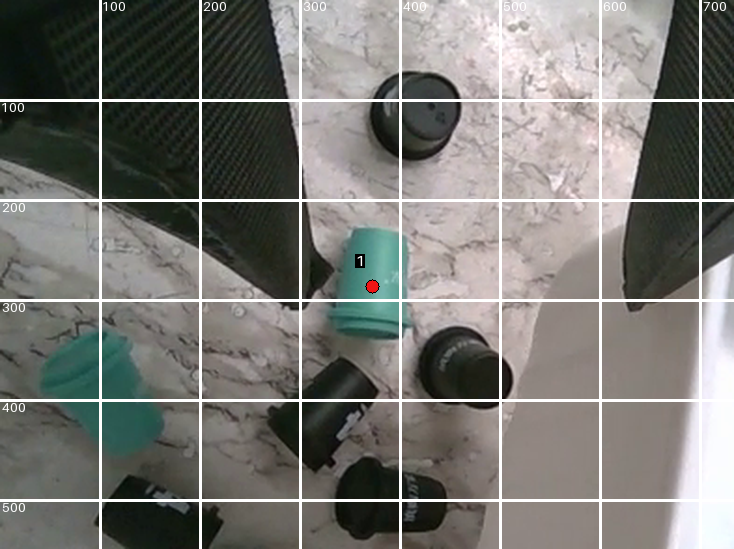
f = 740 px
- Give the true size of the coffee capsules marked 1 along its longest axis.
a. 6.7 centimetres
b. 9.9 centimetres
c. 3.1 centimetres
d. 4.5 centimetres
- d. 4.5 centimetres
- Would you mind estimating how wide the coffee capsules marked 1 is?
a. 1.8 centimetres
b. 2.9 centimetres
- b. 2.9 centimetres
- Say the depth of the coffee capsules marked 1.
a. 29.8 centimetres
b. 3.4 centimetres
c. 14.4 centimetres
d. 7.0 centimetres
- a. 29.8 centimetres
